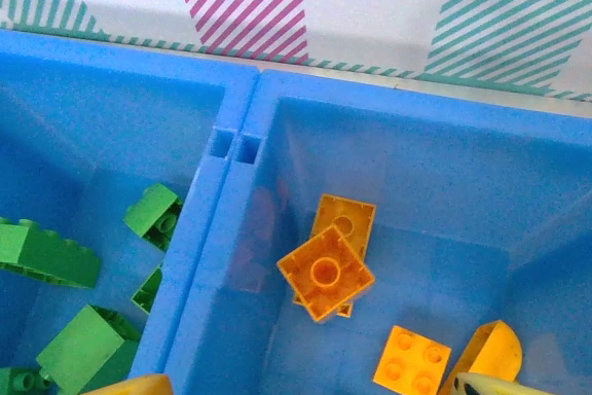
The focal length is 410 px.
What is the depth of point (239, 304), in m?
0.160
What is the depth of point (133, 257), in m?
0.257
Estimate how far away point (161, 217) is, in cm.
23.9
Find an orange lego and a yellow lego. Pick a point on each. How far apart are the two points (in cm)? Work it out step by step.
Orange lego: pixel (324, 270), depth ≈ 17.4 cm
Yellow lego: pixel (413, 362), depth ≈ 20.5 cm
Difference across the image ≈ 6.8 cm
Depth difference = 20.5 − 17.4 = 3.1 cm
Total distance = √(difference across the image² + depth difference²) = √(6.8² + 3.1²) = 7.5 cm
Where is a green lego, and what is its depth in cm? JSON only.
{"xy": [90, 354], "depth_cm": 20.9}
